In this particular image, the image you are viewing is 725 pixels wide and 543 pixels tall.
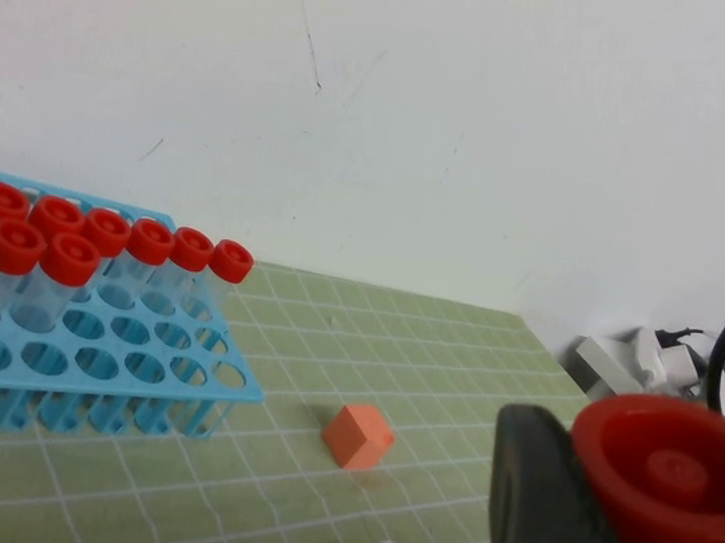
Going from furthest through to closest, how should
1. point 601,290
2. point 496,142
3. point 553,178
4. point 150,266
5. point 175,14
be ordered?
point 601,290 > point 553,178 > point 496,142 > point 175,14 > point 150,266

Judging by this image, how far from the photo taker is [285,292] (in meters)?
0.877

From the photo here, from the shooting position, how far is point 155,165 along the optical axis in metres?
0.711

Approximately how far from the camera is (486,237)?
1.037m

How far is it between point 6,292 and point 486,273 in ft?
2.386

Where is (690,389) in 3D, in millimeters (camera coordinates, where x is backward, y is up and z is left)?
(-1341, -191, -530)

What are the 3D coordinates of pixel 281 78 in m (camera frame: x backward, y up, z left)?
(-0.709, 0.169, 0.071)

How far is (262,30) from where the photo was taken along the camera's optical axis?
0.666m

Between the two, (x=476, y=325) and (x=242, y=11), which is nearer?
(x=242, y=11)

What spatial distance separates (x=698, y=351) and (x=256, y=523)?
110.7cm

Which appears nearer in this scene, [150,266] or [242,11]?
[150,266]

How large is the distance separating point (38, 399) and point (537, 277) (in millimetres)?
799

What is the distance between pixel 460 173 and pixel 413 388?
0.810 feet

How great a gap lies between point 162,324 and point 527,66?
18.84 inches

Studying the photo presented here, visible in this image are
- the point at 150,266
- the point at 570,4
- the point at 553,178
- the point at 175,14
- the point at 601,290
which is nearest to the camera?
the point at 150,266

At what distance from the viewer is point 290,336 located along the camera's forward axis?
80.8 centimetres

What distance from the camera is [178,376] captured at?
0.575 m

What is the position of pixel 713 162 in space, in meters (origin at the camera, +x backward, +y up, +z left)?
(-1.159, 0.153, -0.491)

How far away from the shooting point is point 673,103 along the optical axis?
1.017 metres

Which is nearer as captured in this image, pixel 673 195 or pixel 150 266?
pixel 150 266

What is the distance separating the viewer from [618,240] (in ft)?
3.907

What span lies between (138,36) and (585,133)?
22.08 inches

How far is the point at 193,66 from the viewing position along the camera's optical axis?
0.659m
